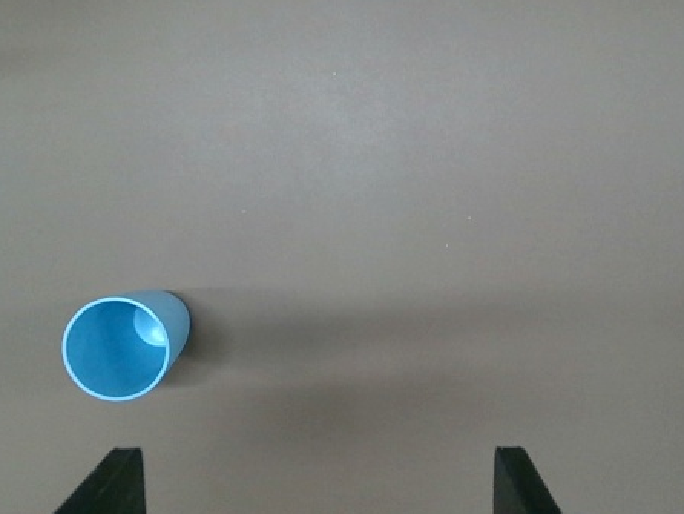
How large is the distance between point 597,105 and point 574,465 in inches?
13.26

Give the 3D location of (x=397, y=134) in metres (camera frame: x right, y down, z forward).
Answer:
(0.050, -0.109, 0.526)

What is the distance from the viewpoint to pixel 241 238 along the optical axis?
541mm

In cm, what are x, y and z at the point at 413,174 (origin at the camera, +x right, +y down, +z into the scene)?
(6.4, -7.4, 53.0)

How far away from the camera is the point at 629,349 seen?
54.8 cm

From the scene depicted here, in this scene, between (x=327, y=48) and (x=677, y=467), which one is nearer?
(x=327, y=48)

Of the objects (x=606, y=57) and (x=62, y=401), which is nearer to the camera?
(x=606, y=57)

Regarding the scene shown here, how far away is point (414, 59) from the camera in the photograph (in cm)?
51.7

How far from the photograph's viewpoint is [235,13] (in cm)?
51.4

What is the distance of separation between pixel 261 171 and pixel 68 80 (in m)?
0.188

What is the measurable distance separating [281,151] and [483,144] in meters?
0.181

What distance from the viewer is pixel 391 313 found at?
1.795 feet

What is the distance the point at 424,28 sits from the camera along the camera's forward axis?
513mm

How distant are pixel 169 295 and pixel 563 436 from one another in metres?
0.389

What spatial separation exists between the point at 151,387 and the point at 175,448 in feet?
0.472

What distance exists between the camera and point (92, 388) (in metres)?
0.456

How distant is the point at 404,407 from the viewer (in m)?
0.558

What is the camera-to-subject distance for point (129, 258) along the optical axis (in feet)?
1.788

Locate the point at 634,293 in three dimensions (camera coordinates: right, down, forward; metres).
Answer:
(0.270, 0.034, 0.541)

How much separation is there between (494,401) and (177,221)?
33.6 centimetres
